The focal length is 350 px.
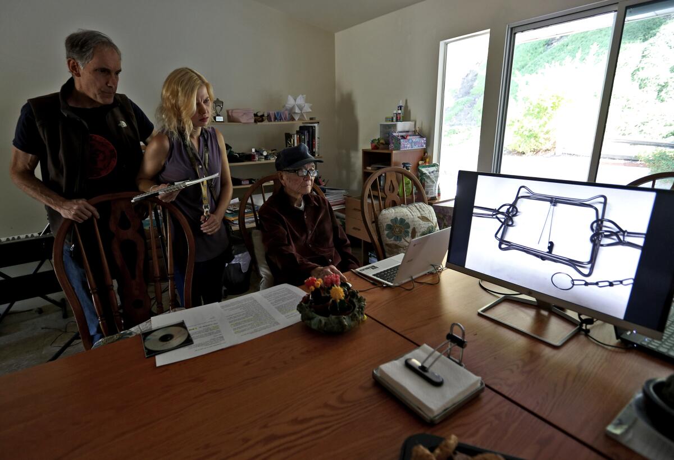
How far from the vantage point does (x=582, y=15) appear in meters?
2.18

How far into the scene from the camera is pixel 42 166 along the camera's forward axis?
1.47 meters

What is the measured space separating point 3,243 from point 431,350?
2.84m

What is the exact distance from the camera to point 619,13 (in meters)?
2.03

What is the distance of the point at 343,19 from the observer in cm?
342

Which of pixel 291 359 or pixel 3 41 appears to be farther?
pixel 3 41

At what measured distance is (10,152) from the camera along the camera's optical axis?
8.13 ft

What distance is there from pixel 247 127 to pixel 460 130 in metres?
1.96

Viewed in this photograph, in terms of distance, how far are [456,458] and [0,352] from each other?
2949 mm

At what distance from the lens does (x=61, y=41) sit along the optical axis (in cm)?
254

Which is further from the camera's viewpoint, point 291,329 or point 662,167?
point 662,167

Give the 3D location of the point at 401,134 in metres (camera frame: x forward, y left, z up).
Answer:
(3.05, -0.56, 0.84)

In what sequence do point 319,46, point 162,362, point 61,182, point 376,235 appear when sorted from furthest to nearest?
point 319,46
point 376,235
point 61,182
point 162,362

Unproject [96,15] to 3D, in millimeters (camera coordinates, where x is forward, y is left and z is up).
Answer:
(2588, 1782, 1594)

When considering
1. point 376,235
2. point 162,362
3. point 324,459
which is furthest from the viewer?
point 376,235

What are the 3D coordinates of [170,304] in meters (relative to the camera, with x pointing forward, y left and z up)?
(1.35, 0.65, -0.29)

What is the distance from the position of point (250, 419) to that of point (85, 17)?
3.16 m

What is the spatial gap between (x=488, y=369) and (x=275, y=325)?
588mm

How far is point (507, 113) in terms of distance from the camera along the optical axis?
8.71ft

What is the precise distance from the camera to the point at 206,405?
0.75 metres

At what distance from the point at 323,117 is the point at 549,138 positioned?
2253 millimetres

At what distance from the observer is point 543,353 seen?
35.6 inches

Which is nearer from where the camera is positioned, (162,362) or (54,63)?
(162,362)
